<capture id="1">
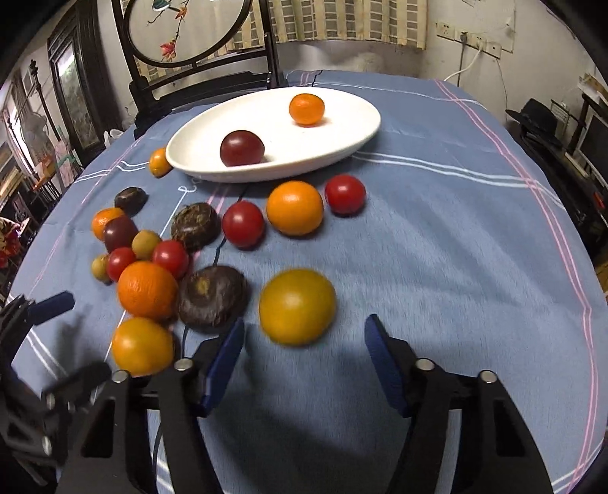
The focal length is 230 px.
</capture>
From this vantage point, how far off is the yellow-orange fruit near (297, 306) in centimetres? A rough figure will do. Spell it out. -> ten centimetres
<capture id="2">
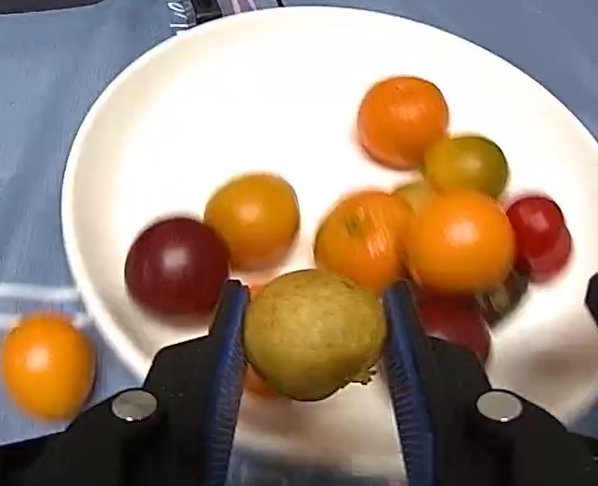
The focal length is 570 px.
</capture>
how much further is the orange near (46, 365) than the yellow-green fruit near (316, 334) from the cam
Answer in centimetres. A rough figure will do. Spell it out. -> seven centimetres
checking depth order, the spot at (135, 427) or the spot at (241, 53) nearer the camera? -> the spot at (135, 427)
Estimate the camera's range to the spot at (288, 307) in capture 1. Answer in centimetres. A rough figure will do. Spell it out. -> ten centimetres
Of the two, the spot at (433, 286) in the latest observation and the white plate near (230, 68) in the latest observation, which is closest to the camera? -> the spot at (433, 286) in the latest observation
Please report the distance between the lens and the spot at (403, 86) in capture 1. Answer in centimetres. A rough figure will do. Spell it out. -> thirty-nine centimetres
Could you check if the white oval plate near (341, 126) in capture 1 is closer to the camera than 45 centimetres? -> yes
